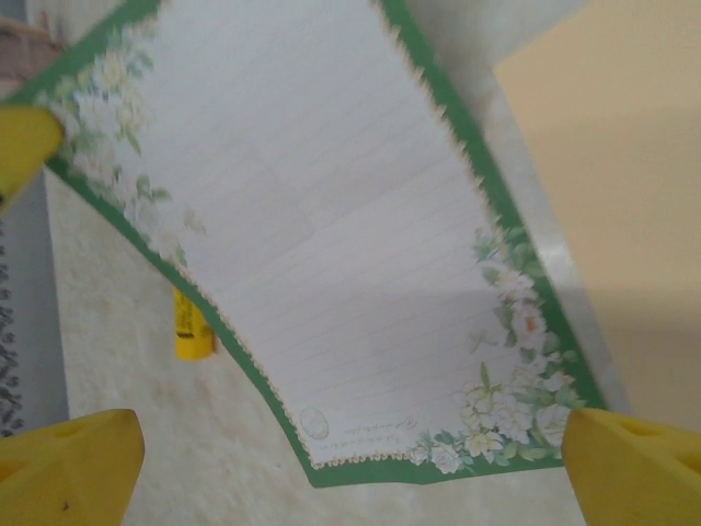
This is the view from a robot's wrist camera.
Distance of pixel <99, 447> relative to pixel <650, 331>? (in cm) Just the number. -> 15
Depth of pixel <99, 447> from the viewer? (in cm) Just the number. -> 8
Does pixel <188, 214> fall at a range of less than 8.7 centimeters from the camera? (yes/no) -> No
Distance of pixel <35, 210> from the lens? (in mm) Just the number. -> 601
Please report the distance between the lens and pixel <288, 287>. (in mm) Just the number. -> 216
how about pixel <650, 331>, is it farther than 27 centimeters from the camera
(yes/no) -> No
